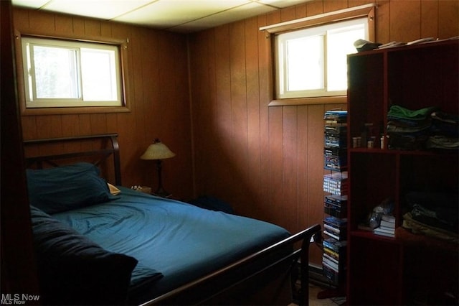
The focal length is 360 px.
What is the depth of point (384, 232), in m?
2.350
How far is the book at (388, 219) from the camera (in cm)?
236.3
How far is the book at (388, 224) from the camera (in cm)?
234.9
